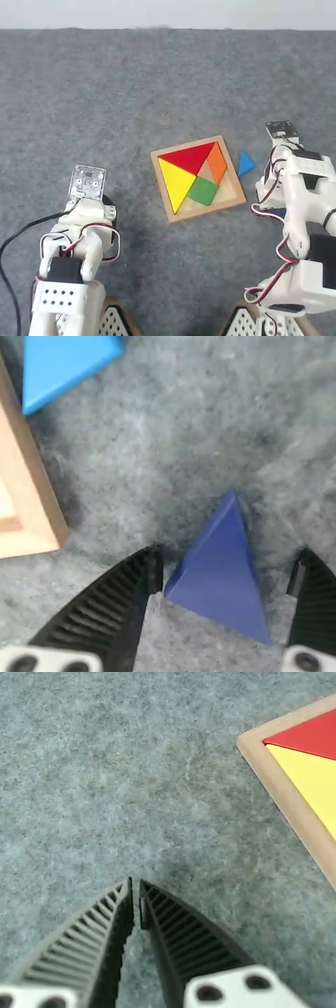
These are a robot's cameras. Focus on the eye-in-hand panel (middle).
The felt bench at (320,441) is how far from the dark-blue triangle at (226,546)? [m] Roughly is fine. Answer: 0.05
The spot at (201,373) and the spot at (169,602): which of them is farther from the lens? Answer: spot at (169,602)
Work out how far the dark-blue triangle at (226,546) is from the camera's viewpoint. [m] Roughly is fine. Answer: 0.11
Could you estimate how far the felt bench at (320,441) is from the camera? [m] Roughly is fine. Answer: 0.10
